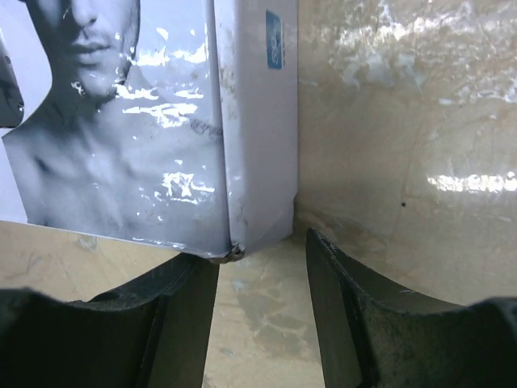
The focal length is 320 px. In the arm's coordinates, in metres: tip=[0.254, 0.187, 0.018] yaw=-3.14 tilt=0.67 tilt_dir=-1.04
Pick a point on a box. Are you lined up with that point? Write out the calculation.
Box: pixel (155, 133)
Spot straight below the gripper: (269, 229)
Error right in the picture ≈ -0.012 m
Error up in the picture ≈ 0.052 m
Picture right, in the arm's axes = (cos(yaw), sin(yaw)) = (cos(-3.14), sin(-3.14)) = (-1.000, -0.002)
Picture up, in the arm's axes = (-sin(yaw), cos(yaw)) = (0.002, -1.000)
Move = error right × picture right + error up × picture up = -0.012 × (-1.000, -0.002) + 0.052 × (0.002, -1.000) = (0.012, -0.052) m
Target = tip + move = (0.254, 0.187) + (0.012, -0.052) = (0.266, 0.135) m
Length of the move = √(0.012² + (-0.052)²) = 0.053 m
Lined up (within 0.02 m)? 0.053 ≥ 0.02, so no
